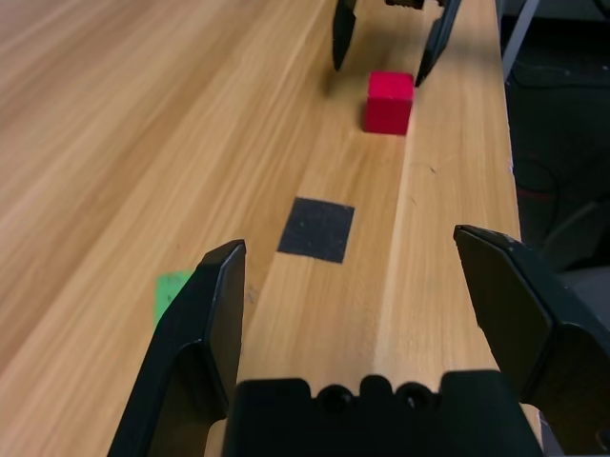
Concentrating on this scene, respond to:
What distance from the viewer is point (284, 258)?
0.885ft

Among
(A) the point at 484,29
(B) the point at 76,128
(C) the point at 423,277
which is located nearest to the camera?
(C) the point at 423,277

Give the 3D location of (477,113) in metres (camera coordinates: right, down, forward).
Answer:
(0.166, -0.114, 0.364)

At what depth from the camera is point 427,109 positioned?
0.370 m

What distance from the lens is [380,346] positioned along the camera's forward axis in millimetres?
229

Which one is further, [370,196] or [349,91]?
[349,91]

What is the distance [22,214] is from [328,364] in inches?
10.71

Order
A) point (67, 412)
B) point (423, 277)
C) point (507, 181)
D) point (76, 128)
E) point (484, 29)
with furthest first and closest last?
point (484, 29), point (76, 128), point (507, 181), point (423, 277), point (67, 412)

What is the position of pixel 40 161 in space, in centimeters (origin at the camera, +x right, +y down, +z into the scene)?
(-24.3, -6.3, 34.0)

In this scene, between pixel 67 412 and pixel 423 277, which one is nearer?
pixel 67 412

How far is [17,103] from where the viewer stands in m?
0.394

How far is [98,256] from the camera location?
0.275m

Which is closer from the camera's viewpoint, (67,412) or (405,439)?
(405,439)

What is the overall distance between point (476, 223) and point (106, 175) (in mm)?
310

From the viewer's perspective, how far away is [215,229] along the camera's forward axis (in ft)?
0.944

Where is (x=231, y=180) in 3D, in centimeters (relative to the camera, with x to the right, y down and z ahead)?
(-6.4, -4.2, 32.0)

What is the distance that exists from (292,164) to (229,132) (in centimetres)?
7.7

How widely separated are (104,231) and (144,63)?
0.248 m

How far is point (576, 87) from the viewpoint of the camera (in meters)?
1.733

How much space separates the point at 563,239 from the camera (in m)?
1.218

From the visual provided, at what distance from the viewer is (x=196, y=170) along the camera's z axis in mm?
329

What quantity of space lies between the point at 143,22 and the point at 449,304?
51.1 cm

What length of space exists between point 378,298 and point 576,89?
2023 mm
